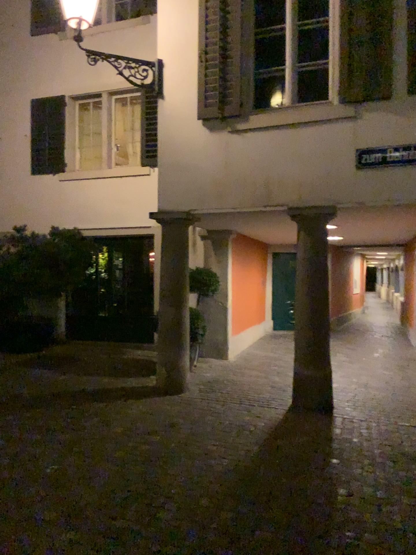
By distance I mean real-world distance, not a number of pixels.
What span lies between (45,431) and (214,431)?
4.99 feet

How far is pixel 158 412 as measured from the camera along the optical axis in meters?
4.74

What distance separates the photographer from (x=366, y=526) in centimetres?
278

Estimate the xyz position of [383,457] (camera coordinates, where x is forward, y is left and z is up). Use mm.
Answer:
(3727, -1437, -1514)

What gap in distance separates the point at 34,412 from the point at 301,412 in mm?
2692

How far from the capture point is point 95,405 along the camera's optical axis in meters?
4.87

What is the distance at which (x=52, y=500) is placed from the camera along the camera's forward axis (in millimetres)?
2969

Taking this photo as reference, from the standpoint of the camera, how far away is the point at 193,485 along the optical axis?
3.21 m

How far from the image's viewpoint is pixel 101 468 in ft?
11.3

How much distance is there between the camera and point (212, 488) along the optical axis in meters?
3.18

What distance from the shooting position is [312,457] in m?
3.71

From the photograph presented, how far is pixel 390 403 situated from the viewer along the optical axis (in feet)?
16.2

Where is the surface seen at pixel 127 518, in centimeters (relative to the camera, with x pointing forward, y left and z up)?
(280, 48, -151)

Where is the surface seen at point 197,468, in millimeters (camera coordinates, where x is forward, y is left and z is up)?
(3479, 76, -1496)
